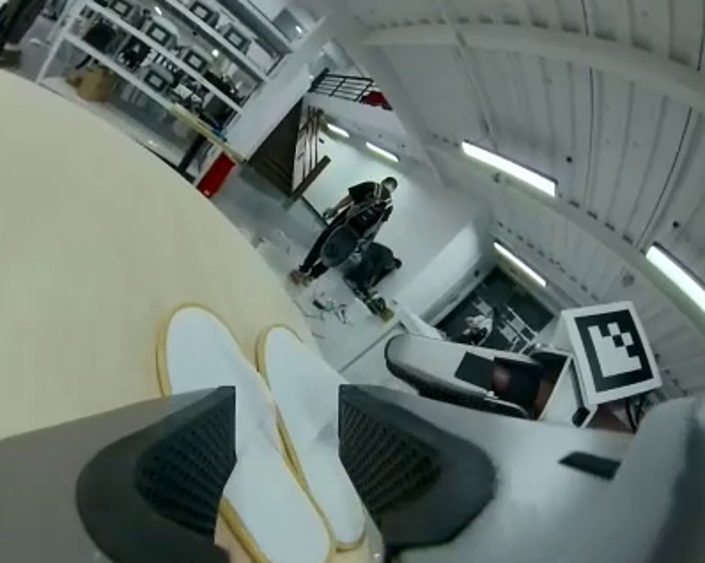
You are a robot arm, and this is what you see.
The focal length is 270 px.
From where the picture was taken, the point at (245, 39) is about 1.95 m away.
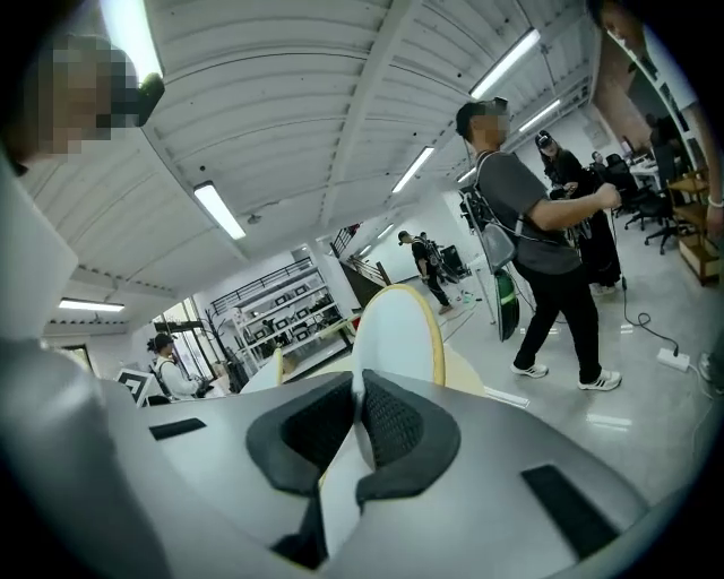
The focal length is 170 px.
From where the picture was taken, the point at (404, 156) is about 2.87 m away.
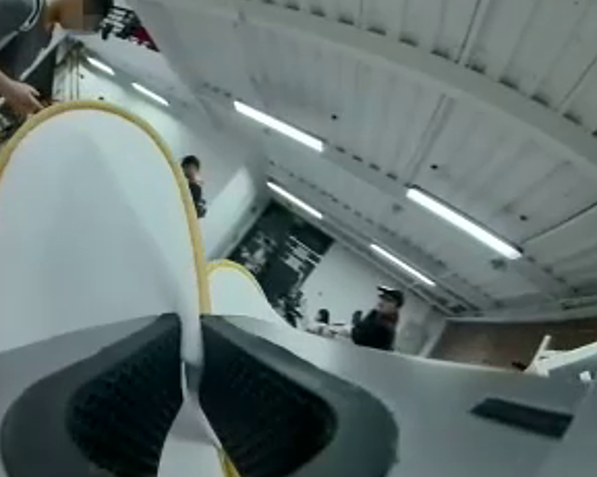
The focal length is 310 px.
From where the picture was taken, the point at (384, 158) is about 3.84 m away.
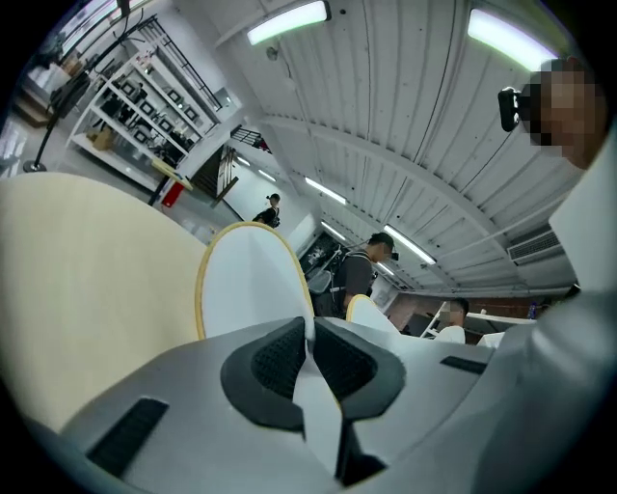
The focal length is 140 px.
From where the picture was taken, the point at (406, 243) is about 2.64 m away.
